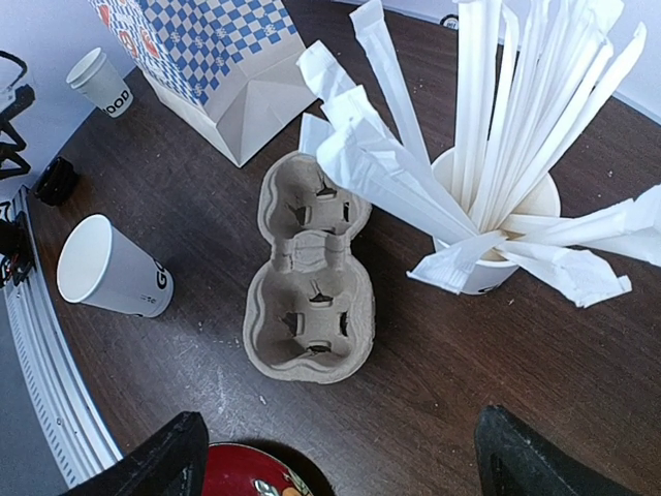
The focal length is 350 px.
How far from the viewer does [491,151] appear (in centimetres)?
18.3

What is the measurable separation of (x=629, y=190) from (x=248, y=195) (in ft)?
1.38

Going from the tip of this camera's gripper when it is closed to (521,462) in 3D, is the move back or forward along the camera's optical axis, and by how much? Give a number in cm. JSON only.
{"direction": "back", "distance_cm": 2.7}

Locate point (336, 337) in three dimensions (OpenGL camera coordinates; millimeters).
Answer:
(0, -79, -295)

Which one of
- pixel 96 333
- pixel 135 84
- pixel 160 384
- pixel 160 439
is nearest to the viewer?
pixel 160 439

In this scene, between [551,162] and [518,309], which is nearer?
[551,162]

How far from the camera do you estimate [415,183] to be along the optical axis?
0.12 metres

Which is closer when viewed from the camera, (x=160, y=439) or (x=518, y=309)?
(x=160, y=439)

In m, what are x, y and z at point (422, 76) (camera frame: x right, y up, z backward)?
(0.109, 0.211, -0.398)

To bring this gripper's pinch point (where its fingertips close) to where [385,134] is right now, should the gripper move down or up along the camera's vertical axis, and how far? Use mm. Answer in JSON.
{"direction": "up", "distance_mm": 90}

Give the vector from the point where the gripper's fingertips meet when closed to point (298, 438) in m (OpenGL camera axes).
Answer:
(-0.033, -0.111, -0.176)

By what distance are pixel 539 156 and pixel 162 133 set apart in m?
0.52

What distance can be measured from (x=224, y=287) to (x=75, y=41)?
0.71 meters

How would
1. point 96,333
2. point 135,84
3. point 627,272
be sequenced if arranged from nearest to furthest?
point 627,272, point 96,333, point 135,84

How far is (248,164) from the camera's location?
0.41 metres

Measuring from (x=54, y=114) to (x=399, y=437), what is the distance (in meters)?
0.91

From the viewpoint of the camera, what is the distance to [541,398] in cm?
23.2

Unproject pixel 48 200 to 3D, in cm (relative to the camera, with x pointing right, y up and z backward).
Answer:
(-52.4, 8.1, -48.6)

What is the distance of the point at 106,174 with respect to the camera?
1.614 ft

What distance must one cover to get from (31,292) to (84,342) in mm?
210

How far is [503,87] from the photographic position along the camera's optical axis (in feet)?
0.51

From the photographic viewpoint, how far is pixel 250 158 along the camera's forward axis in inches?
16.10

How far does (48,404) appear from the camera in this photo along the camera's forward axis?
34.1 centimetres

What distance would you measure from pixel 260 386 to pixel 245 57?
34.0 centimetres

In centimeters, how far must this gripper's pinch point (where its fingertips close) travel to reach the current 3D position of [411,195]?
8.3

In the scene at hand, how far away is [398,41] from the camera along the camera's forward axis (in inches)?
17.29

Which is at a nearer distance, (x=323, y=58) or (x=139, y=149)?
(x=323, y=58)
